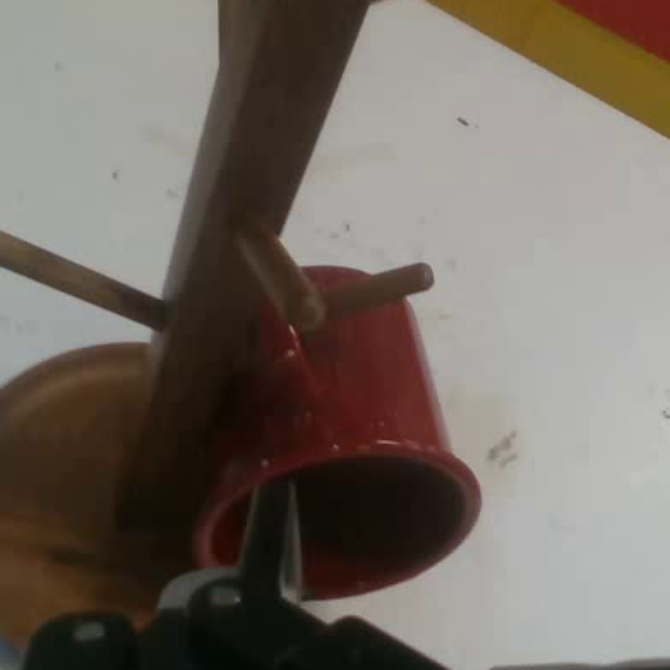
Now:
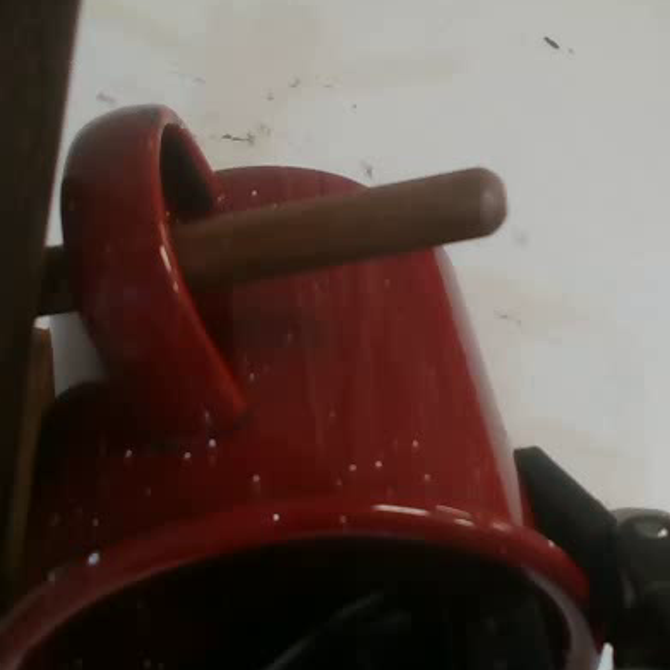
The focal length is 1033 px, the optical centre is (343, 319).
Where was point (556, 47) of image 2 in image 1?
[466, 125]
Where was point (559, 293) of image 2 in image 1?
[478, 298]
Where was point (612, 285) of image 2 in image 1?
[513, 289]
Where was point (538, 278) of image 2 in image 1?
[463, 288]
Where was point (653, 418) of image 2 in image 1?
[543, 374]
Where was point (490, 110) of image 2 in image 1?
[423, 174]
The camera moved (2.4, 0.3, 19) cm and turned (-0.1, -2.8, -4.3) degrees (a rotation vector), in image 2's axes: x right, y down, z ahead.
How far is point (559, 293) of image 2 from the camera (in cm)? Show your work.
Match in image 1: (478, 298)
Lens distortion: small
Without the rotation = (478, 298) rotated by (0.1, 2.8, 4.3) degrees = (531, 308)
Disparity in x = 531 - 559 = -28 px
Pixels from centre = 531 - 343 = 188 px
Depth = (focal length * move right - pixels from centre * move ahead) / disparity = (1033 * 2.4 - 188 * 19) / (-28) = (2479.2 - 3572) / (-28) = -1092.8 / (-28) = 39.0 cm
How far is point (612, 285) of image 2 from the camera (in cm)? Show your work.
Match in image 1: (513, 289)
Lens distortion: small
Without the rotation = (513, 289) rotated by (0.1, 2.8, 4.3) degrees = (567, 302)
Disparity in x = 567 - 612 = -45 px
Pixels from centre = 567 - 343 = 224 px
Depth = (focal length * move right - pixels from centre * move ahead) / disparity = (1033 * 2.4 - 224 * 19) / (-45) = (2479.2 - 4256) / (-45) = -1776.8 / (-45) = 39.5 cm
